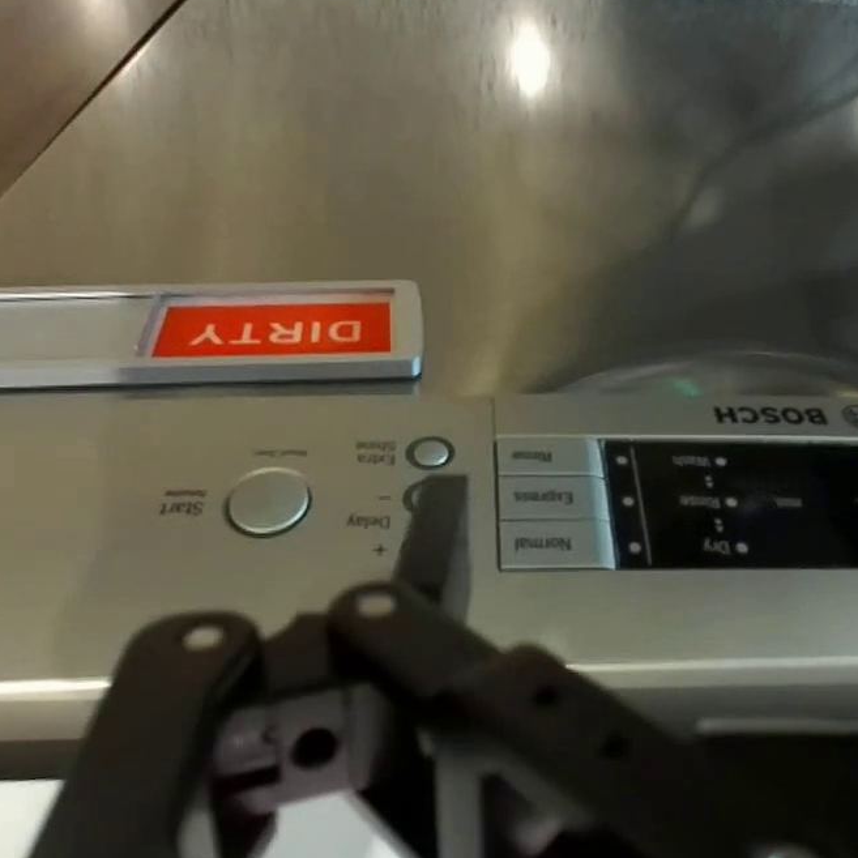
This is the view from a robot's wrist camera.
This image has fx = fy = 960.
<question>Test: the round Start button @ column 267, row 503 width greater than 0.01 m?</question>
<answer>Yes.</answer>
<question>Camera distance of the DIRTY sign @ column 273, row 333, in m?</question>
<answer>The depth is 0.311 m.</answer>
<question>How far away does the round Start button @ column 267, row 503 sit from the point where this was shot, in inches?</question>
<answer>9.6 in or so.</answer>
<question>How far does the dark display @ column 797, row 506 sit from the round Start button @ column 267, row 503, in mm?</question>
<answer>139 mm or so.</answer>
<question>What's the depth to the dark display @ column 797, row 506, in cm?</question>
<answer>Approximately 25.8 cm.</answer>
